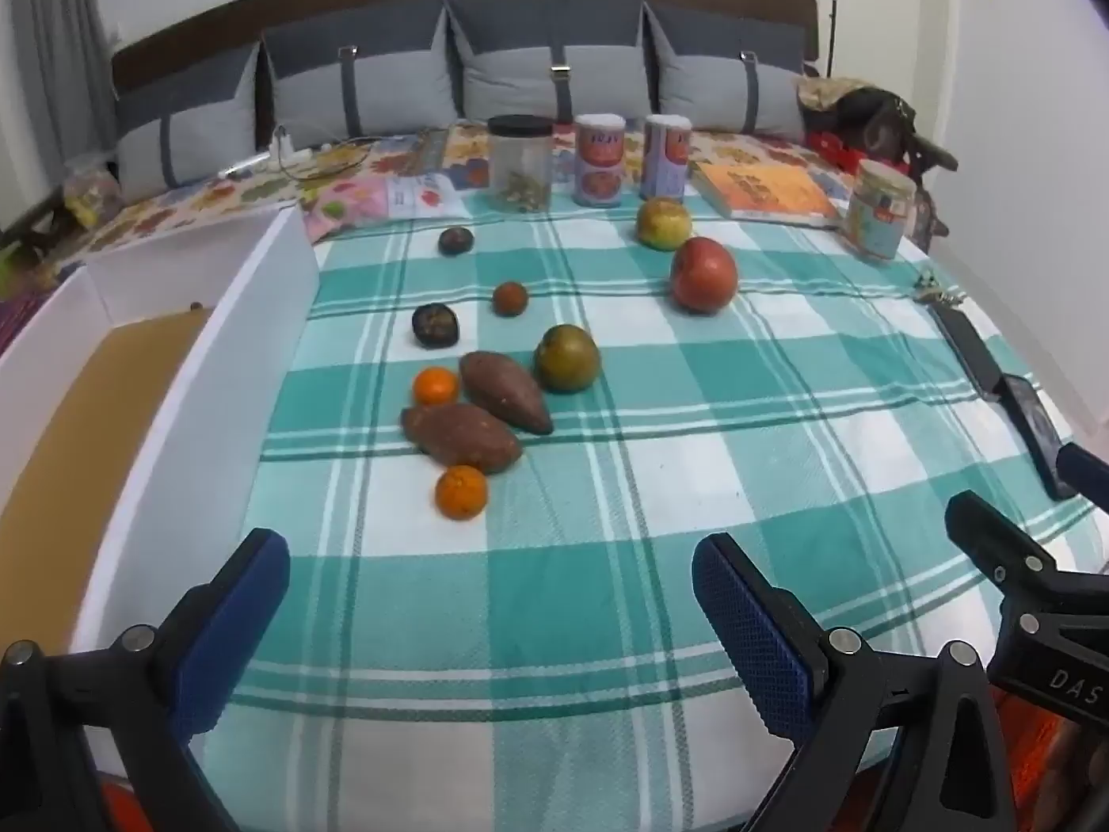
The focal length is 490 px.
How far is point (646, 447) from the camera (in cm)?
32.1
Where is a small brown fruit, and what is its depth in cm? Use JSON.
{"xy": [509, 300], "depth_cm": 42.7}
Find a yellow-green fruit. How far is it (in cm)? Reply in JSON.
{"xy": [566, 358], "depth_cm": 34.1}
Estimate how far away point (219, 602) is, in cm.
7.7
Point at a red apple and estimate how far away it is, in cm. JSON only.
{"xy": [703, 269], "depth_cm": 38.9}
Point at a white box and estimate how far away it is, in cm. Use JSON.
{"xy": [175, 526], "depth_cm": 21.7}
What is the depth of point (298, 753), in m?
0.189
